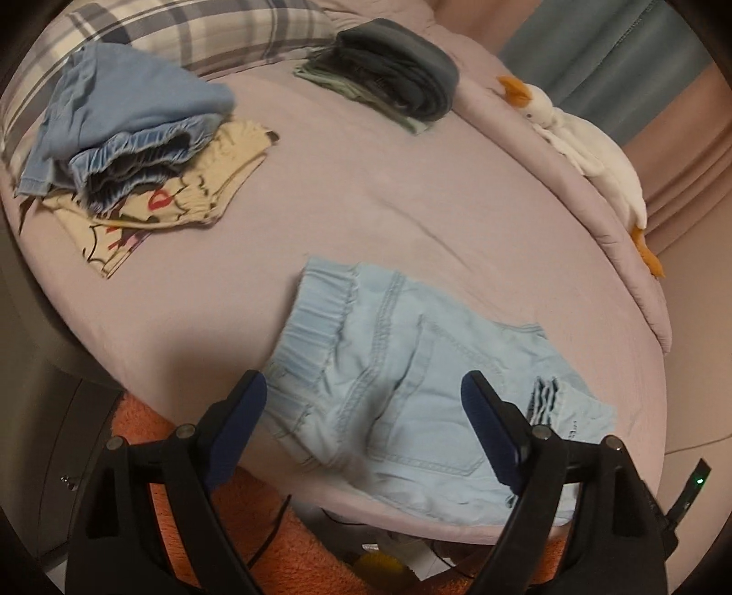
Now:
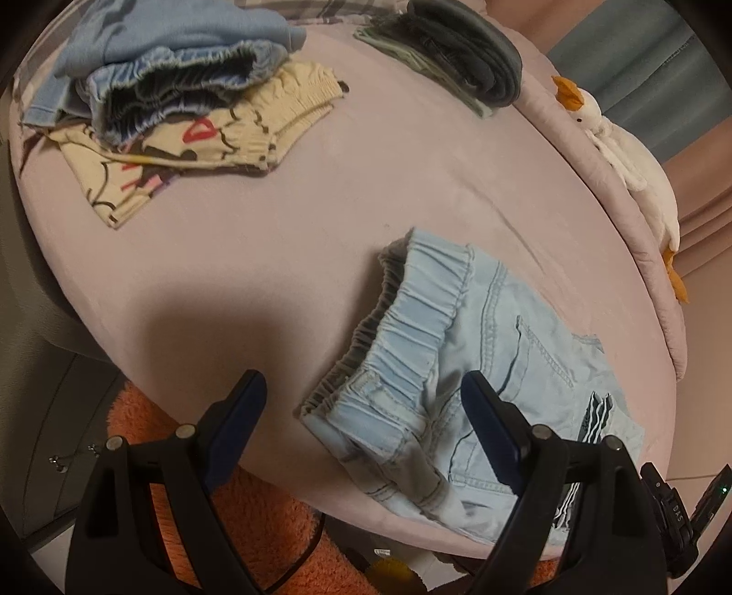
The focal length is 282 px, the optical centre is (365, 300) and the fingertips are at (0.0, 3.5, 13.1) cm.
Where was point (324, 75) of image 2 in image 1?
[254, 130]
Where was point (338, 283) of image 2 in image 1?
[267, 304]
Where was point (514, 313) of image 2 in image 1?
[417, 312]
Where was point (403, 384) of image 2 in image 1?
[303, 372]
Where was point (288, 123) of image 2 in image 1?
[226, 180]
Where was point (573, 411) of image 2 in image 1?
[505, 394]
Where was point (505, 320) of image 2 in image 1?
[405, 319]
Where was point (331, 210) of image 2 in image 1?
[261, 248]
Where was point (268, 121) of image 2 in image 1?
[209, 183]
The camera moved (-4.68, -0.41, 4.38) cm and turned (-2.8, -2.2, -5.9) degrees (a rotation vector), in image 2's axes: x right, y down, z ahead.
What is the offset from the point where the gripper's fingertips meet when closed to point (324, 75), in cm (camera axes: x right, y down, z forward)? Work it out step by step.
Match in image 1: (254, 130)
Lens distortion: too large to triangulate
Depth ≈ 16.8 cm
Right of the camera ≈ -3.3 cm
Down from the camera ≈ -17.8 cm
From the fingertips = (right, down, depth) - fingertips = (-3.3, -17.8, 16.8) - (0.0, 3.5, 13.1) = (-3.3, -21.3, 3.7) cm
Would closing now pinch that exact spot? no
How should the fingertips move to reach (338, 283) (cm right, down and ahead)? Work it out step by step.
Match in image 1: (267, 304)
Lens distortion: too large to triangulate
Depth ≈ 15.0 cm
Right of the camera = (x - centre x) * depth / focal length = (338 - 365) * 15.0 / 282 = -1.4 cm
Down from the camera = (y - centre y) * depth / focal length = (283 - 300) * 15.0 / 282 = -0.9 cm
From the fingertips = (right, down, depth) - fingertips = (-1.4, -0.9, 15.0) - (0.0, 3.5, 13.1) = (-1.4, -4.4, 1.9) cm
Would closing now pinch that exact spot? no
